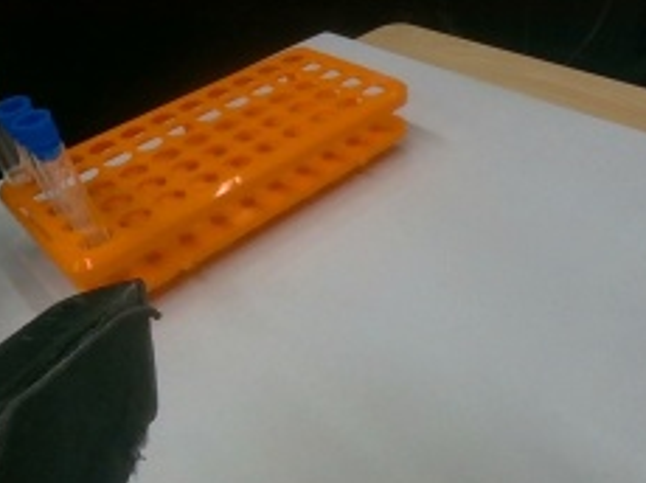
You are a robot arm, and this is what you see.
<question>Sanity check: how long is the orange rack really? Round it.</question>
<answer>Probably 24 cm.</answer>
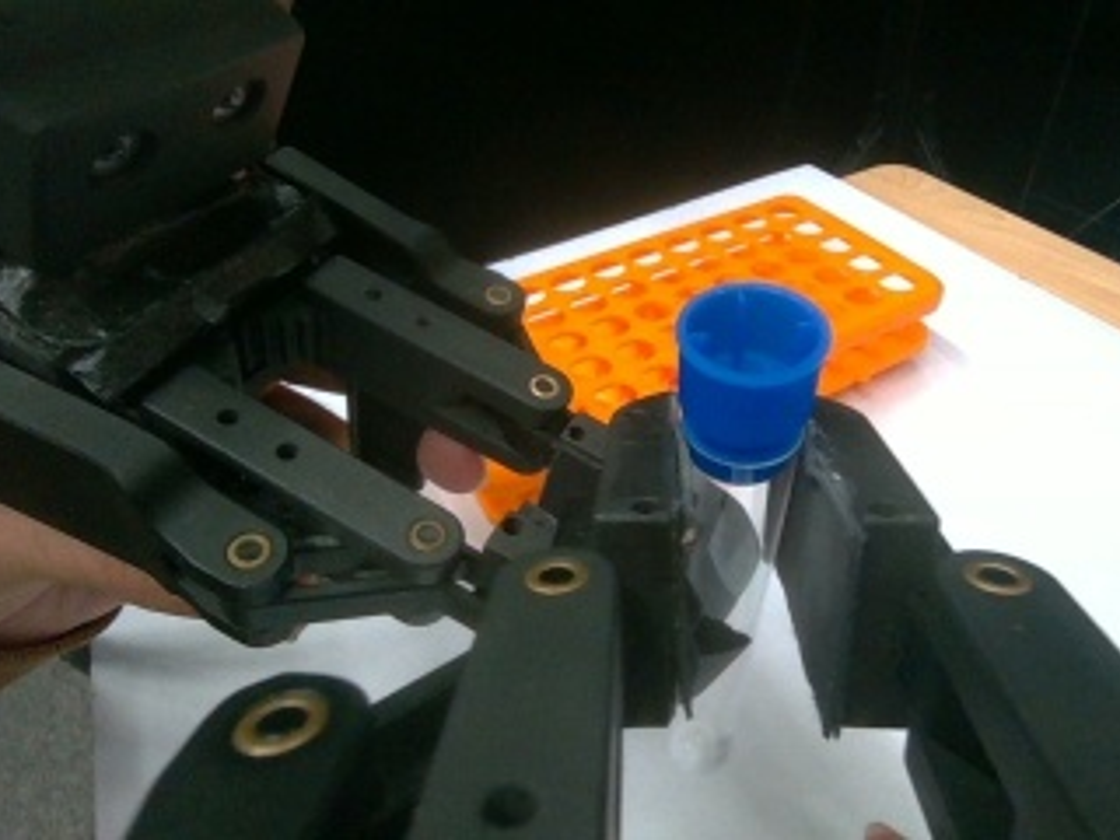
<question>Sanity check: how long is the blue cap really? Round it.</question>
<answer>Probably 2 cm.</answer>
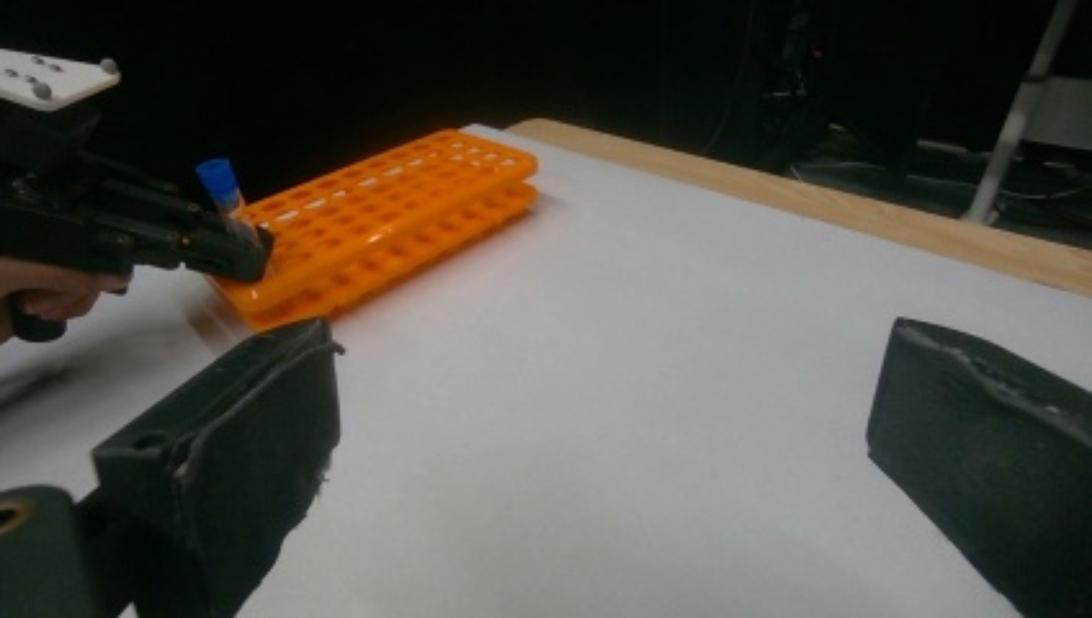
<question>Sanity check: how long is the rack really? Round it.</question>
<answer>Probably 24 cm.</answer>
